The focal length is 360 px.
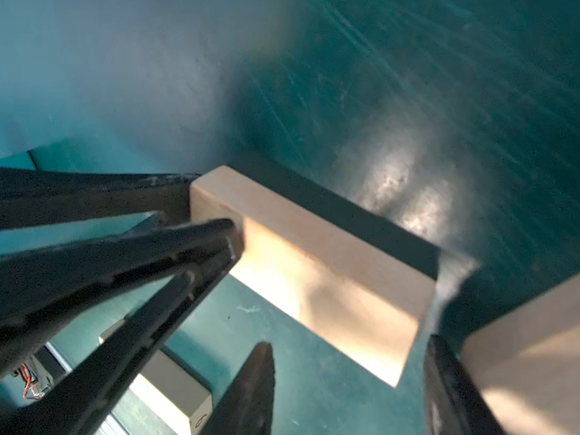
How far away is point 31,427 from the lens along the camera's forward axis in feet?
0.29

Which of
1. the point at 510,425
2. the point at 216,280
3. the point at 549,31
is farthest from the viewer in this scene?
the point at 216,280

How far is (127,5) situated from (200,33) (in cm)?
3.5

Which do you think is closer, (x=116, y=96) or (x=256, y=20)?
(x=256, y=20)

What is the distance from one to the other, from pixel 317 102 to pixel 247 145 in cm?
3.1

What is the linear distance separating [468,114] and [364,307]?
0.05 metres

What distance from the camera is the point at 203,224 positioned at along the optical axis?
0.339ft

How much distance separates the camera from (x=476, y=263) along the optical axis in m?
0.08

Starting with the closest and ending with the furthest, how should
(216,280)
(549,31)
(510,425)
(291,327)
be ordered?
(549,31) < (510,425) < (216,280) < (291,327)

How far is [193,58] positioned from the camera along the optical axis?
0.363 ft

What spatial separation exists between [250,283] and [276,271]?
15 mm

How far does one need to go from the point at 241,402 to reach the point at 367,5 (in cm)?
8.2

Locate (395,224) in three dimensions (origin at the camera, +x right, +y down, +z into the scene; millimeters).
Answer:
(27, 1, 92)

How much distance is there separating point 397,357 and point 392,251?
0.079 ft

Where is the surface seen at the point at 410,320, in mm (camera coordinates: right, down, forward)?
(28, 22, 85)

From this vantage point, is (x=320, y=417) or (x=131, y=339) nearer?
(x=131, y=339)

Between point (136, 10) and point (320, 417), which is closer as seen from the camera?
point (136, 10)

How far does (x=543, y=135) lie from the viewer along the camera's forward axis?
6.2cm

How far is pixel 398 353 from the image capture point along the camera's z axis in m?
0.09

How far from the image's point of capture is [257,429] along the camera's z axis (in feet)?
0.30

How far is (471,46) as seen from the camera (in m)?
0.06

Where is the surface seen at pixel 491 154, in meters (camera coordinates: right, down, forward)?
(0.042, -0.012, 0.069)

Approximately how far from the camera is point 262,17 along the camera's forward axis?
88 millimetres
